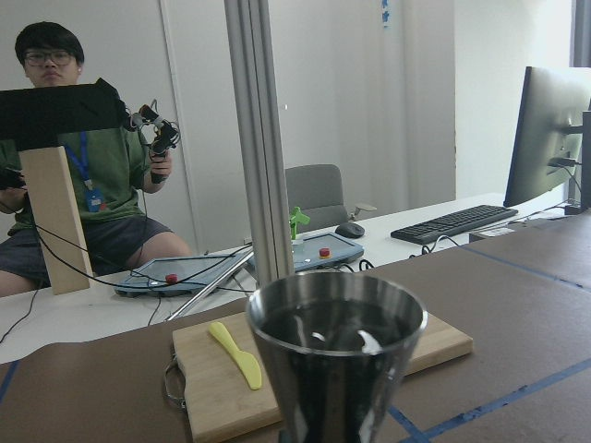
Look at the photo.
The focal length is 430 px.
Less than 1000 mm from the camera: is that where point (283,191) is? Yes.
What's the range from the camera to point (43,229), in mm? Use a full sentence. The distance between the lens and point (43,229) is 1136 mm.
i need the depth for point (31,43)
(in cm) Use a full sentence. Point (31,43) sits 139.8 cm from the camera.
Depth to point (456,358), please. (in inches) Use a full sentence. Point (456,358) lies at roughly 19.8 in from the camera.
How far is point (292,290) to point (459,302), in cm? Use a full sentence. Point (292,290) and point (459,302) sit about 50.2 cm from each other.
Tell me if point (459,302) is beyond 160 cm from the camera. No.
